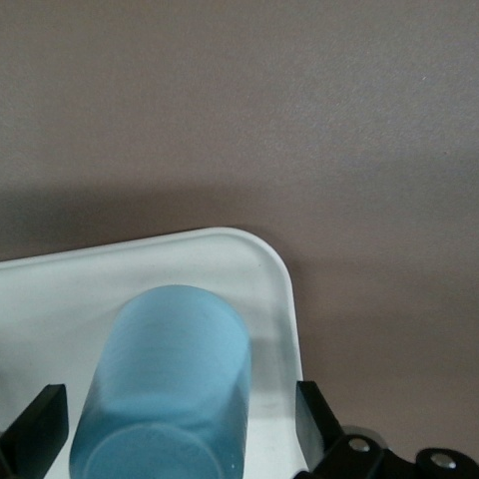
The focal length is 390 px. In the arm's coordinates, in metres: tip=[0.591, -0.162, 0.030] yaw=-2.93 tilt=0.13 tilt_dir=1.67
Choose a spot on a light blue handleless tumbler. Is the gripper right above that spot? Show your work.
Light blue handleless tumbler: pixel (163, 416)
Spot straight below the gripper: (189, 345)
Offset right in the picture ~ -0.002 m
Offset up in the picture ~ 0.022 m (measured parallel to the ground, though from here the point appears below the landing spot)
Picture right, in the arm's axes = (cos(yaw), sin(yaw)) = (cos(-2.93), sin(-2.93)) = (-0.978, -0.210)
Picture up, in the arm's axes = (-sin(yaw), cos(yaw)) = (0.210, -0.978)
Move = offset right * picture right + offset up * picture up = -0.002 * (-0.978, -0.210) + 0.022 * (0.210, -0.978) = (0.007, -0.021) m
Goal = tip + move = (0.591, -0.162) + (0.007, -0.021) = (0.598, -0.183) m
Distance to move = sqrt(0.007**2 + (-0.021)**2) = 0.022 m
Lined up (within 0.02 m)? 0.022 >= 0.02, so no
